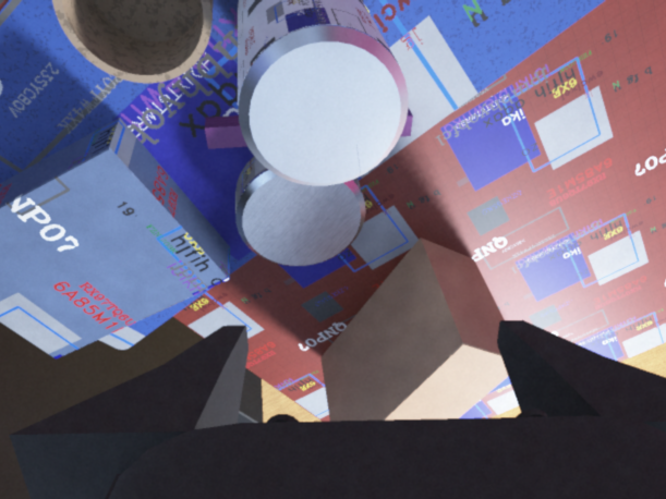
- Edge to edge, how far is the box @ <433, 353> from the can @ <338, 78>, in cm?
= 15.7
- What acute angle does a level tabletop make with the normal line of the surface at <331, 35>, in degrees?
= 45
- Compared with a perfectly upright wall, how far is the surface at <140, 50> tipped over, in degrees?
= 4
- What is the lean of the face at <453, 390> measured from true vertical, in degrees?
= 90
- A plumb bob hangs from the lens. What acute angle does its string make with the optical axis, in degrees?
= 41
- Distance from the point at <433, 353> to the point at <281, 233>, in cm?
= 13.0
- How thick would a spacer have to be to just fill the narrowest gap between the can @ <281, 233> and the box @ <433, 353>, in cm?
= 6.5
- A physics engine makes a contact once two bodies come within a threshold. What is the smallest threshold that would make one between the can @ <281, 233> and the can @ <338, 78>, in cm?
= 4.1
